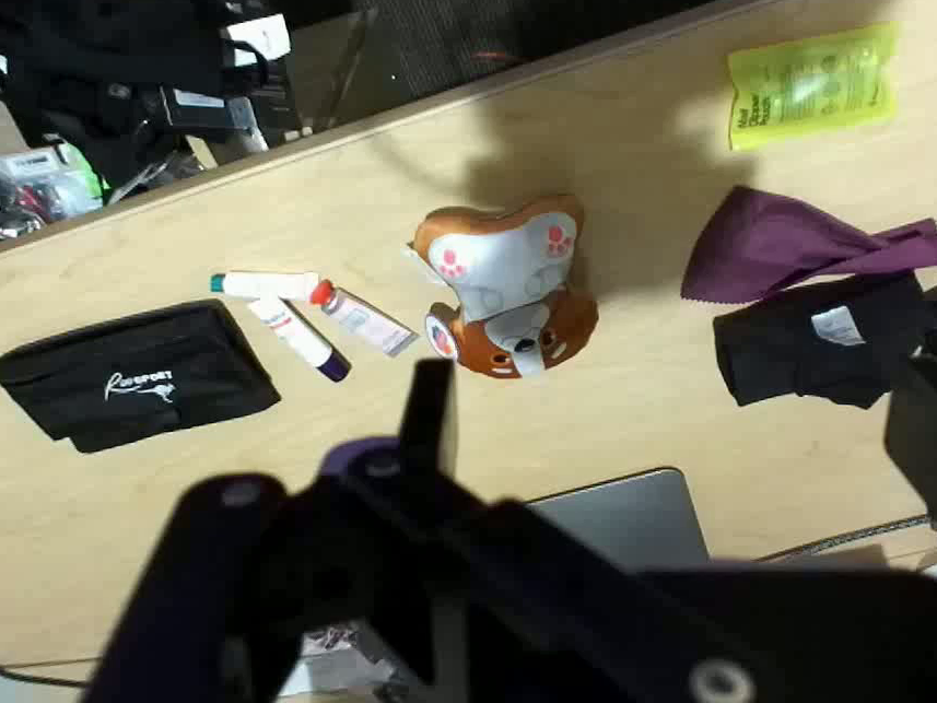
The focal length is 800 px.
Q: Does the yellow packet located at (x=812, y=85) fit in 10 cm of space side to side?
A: yes
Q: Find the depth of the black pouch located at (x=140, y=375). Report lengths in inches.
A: 22.5
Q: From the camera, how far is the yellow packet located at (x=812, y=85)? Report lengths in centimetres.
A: 46.3
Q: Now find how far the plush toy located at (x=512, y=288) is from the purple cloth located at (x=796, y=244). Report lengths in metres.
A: 0.192
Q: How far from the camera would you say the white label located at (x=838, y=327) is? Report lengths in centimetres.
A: 52.9
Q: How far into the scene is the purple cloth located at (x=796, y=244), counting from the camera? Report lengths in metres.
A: 0.525
